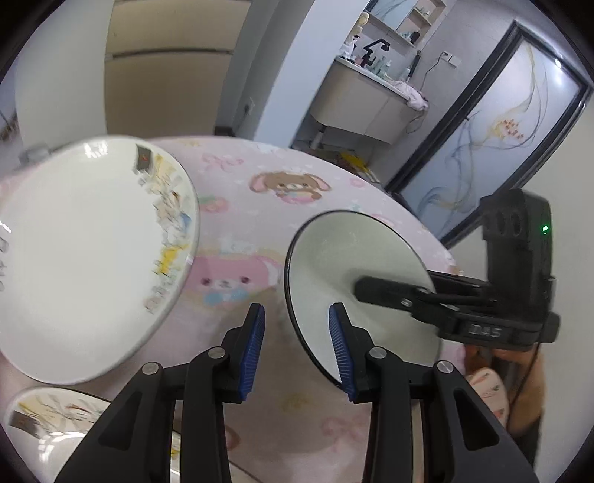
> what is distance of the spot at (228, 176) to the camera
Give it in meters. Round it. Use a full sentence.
The distance between the camera and the spot at (228, 176) comes out to 0.2 meters.
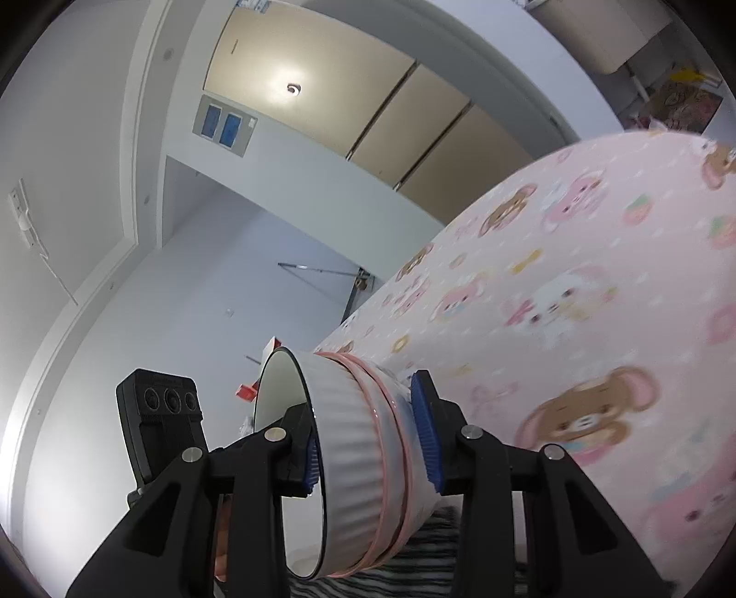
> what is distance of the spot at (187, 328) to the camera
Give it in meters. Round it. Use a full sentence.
The distance between the camera and the spot at (187, 328) comes out to 2.4 meters.
